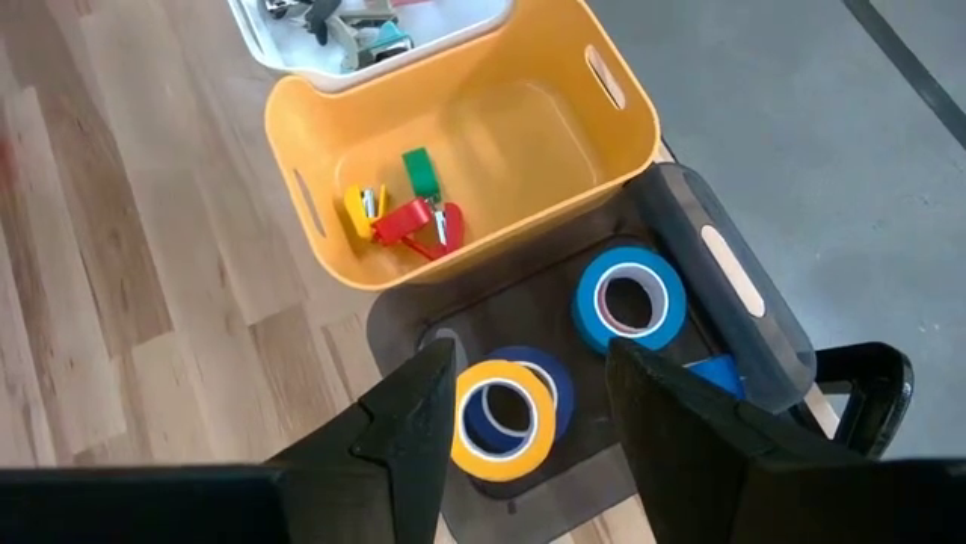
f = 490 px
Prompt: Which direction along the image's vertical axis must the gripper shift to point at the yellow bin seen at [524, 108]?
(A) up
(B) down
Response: A

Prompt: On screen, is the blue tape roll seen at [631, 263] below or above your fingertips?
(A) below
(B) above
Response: B

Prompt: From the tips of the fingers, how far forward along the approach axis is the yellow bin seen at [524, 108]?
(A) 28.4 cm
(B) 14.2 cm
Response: A

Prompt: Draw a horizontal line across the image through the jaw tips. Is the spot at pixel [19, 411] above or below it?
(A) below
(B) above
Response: A

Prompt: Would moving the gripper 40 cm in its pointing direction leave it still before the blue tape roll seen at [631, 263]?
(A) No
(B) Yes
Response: A

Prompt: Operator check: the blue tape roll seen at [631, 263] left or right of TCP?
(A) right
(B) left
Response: A

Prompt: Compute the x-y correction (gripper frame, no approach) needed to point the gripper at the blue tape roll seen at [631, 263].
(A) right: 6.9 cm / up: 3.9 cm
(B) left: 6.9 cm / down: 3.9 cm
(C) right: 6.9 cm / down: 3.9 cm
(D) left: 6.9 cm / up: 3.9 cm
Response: C

